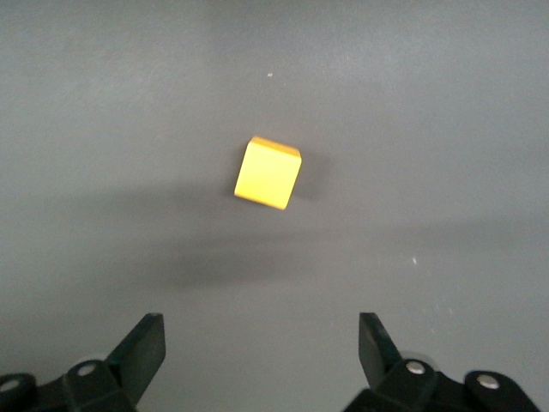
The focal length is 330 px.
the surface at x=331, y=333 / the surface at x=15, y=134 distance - 41.3 centimetres.
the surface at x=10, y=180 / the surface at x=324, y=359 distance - 41.6 centimetres.
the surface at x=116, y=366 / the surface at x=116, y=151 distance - 27.8 centimetres.
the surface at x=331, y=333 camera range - 40.6 centimetres.
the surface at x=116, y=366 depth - 11.4 centimetres.
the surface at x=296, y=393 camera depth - 43.4 centimetres.
